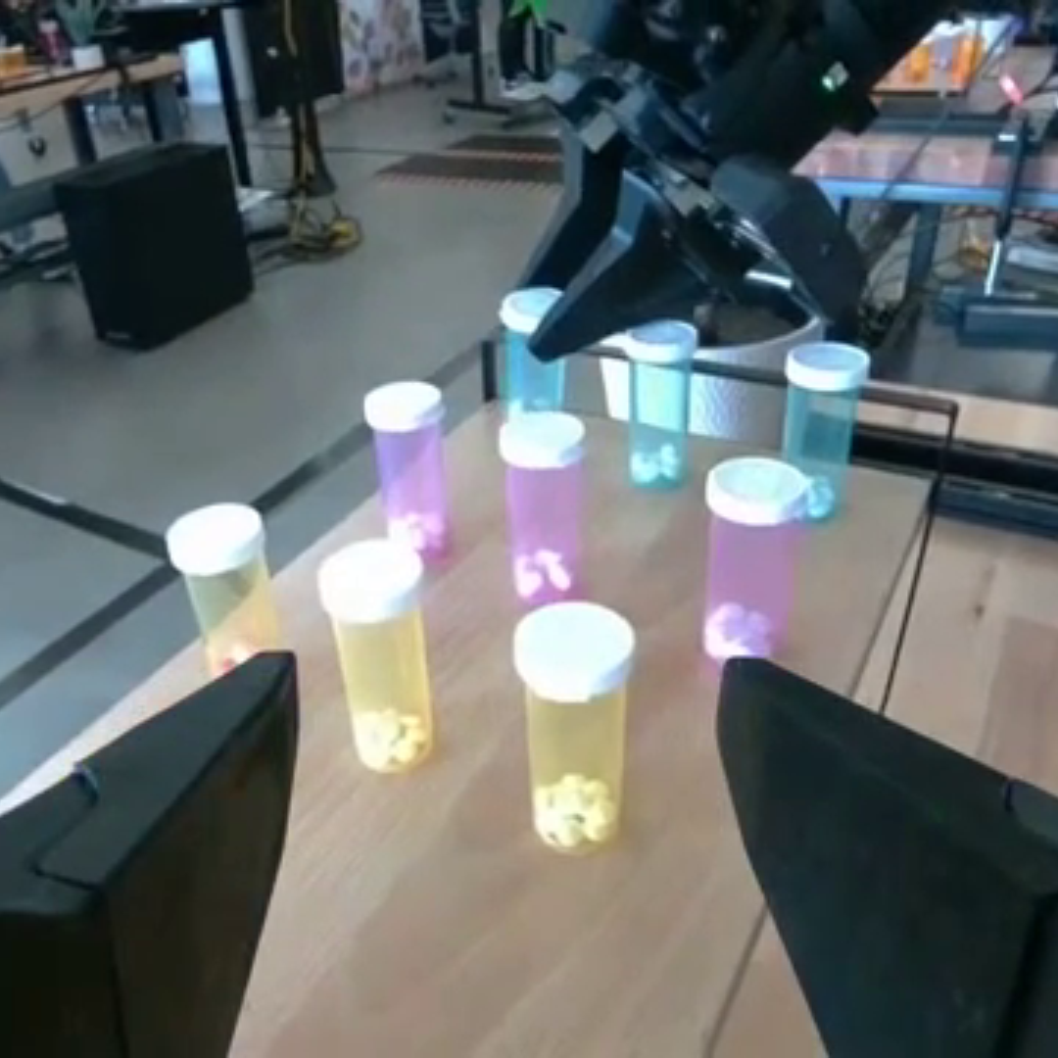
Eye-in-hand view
**Which direction, right or left, should a viewer glance to move from the pink bottle at pixel [542, 439] over to the yellow bottle at pixel [365, 574] in this picture?**
Left

**With col = int(2 * x / width), which index would the yellow bottle at pixel [365, 574] get, column 1 or column 0?**
Column 0

**After a quarter turn clockwise of the image, which of the white cap at pixel [574, 642] or the pink bottle at pixel [542, 439] lies closer to the right edge?**
The pink bottle

